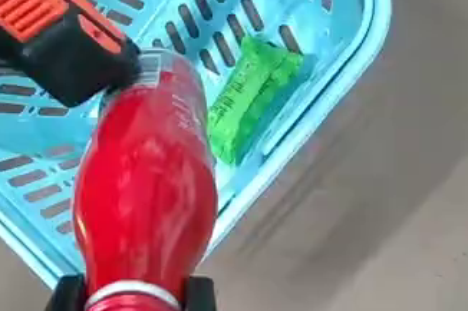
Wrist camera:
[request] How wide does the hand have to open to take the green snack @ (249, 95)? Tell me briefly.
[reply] About 5 cm, judging by the image.
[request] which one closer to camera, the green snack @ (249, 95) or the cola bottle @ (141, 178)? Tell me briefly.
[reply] I'd say the cola bottle.
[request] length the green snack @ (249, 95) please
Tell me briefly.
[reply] I'd say 12 cm.
